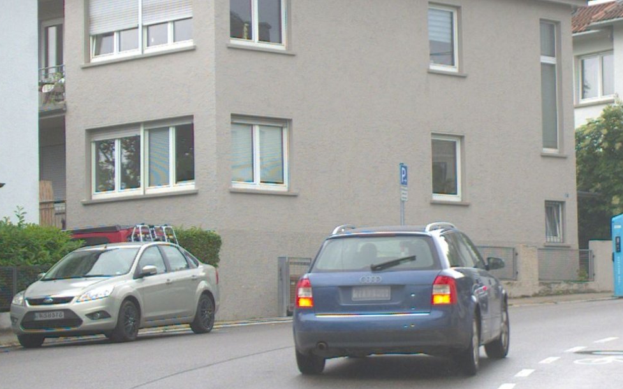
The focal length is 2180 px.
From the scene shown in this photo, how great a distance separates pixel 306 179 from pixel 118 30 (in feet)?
18.1

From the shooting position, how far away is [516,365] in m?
21.8

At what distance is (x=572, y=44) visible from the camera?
53.7 metres

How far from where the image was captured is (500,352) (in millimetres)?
22761

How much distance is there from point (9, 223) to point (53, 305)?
650 cm

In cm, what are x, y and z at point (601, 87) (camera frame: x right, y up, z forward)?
(857, 315, 6491)

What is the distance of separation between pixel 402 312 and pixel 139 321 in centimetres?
1224

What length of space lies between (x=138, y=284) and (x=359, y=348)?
12.0m

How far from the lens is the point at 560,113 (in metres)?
52.9

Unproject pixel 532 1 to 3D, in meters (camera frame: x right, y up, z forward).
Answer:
(5.29, 4.58, 52.44)

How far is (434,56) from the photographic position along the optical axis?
49.8 m

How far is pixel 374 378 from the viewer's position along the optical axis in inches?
799

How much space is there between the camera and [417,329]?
19571mm

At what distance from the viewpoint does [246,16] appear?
4567 cm

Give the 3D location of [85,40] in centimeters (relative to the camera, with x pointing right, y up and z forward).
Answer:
(-504, 343, 4884)

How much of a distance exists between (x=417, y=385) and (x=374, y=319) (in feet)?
2.34

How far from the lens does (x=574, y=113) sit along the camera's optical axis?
53.7m

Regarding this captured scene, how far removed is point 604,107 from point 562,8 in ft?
38.2
